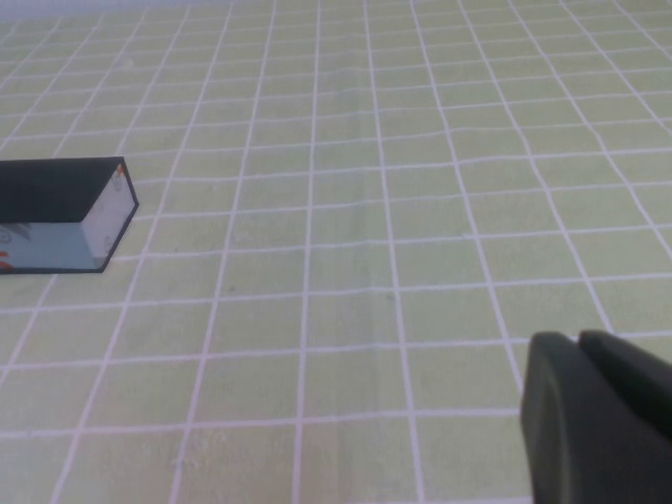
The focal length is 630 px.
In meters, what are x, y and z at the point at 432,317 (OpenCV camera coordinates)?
(0.048, 0.025, 0.309)

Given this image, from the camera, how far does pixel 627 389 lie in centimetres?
9.6

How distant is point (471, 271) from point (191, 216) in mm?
171

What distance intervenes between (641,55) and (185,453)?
0.446m

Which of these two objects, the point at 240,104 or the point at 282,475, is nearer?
the point at 282,475

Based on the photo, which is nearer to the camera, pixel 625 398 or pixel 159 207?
pixel 625 398

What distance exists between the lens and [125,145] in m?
0.457

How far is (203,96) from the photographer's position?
505 mm

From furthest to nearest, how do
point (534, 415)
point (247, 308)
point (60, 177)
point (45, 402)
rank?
point (60, 177) → point (247, 308) → point (45, 402) → point (534, 415)

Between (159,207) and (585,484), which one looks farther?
(159,207)

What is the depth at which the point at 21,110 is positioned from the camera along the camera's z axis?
51.1 cm

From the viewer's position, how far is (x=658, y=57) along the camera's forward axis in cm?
49.1

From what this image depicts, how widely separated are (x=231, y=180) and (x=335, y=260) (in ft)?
0.358

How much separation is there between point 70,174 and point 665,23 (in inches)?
19.07

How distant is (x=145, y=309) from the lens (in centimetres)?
33.0

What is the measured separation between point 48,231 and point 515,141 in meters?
0.287

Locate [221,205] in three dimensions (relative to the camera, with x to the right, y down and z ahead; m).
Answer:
(-0.070, -0.037, 0.394)

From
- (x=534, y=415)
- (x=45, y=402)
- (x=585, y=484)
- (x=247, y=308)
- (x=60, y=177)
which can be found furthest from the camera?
(x=60, y=177)

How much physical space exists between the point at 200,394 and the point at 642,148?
1.002 feet

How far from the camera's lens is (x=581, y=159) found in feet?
1.303

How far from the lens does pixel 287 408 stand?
275 millimetres

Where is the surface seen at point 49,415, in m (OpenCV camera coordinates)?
(-0.125, 0.066, 0.284)

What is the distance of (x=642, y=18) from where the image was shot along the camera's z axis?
0.547 m
